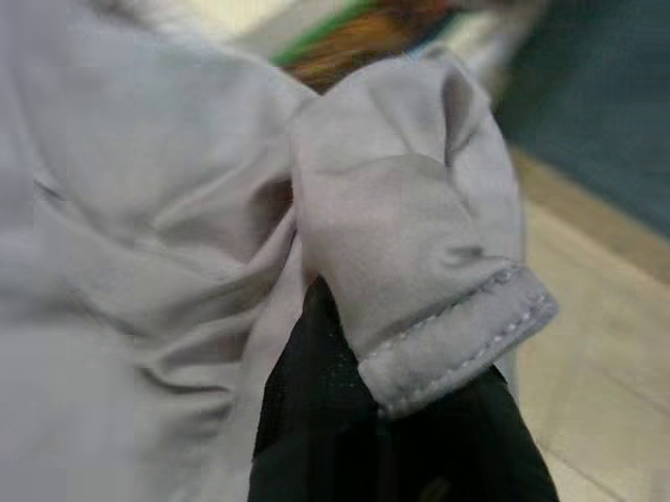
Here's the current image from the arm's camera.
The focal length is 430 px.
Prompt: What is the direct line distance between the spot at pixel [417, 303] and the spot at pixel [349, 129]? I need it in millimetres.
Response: around 55 mm

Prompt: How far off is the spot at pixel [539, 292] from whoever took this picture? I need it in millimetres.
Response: around 63 mm

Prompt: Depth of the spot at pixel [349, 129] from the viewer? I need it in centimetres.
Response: around 10.1 cm

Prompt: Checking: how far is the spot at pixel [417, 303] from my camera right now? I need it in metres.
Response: around 0.061 m

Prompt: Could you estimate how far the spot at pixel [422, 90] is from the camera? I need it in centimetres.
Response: around 11.4 cm

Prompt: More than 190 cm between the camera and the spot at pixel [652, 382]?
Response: no

